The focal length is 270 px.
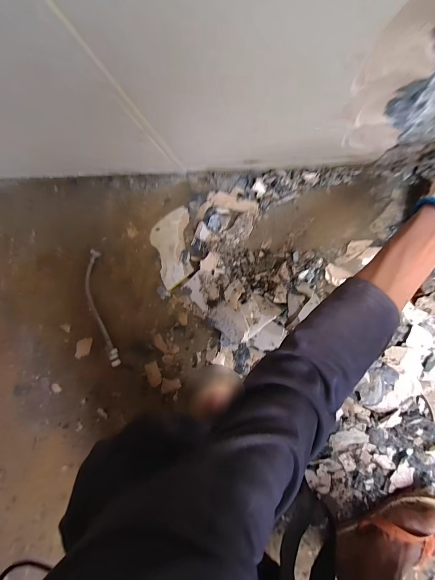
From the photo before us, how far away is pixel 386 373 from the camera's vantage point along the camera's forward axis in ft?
1.481

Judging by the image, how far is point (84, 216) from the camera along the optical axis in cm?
55.3

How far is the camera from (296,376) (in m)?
0.242

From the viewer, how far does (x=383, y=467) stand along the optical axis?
1.569ft

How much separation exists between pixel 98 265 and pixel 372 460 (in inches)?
25.08

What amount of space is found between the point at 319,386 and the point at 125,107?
33.6 cm

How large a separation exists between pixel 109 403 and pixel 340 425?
0.456 m

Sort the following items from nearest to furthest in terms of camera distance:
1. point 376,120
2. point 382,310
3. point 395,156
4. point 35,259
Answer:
point 382,310 → point 376,120 → point 395,156 → point 35,259

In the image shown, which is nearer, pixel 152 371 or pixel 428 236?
pixel 428 236

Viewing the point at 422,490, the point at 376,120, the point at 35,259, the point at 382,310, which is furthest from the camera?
the point at 35,259

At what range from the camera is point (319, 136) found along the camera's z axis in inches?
12.64

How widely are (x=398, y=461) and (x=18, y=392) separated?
75.7 centimetres

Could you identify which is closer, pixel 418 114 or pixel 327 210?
pixel 418 114

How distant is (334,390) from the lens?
0.830 ft

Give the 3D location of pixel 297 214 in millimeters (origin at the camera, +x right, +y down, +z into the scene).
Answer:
(143, -136, 482)

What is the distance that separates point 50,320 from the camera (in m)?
0.573

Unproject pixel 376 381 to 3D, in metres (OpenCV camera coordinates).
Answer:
(0.267, 0.154, 0.451)

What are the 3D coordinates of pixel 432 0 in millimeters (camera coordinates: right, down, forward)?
(130, -175, 163)

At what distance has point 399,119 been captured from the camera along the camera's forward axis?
0.297m

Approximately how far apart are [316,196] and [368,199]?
8.6cm

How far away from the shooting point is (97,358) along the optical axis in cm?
55.5

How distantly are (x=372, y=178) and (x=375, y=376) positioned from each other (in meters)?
0.339

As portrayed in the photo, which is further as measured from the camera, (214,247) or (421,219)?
(214,247)
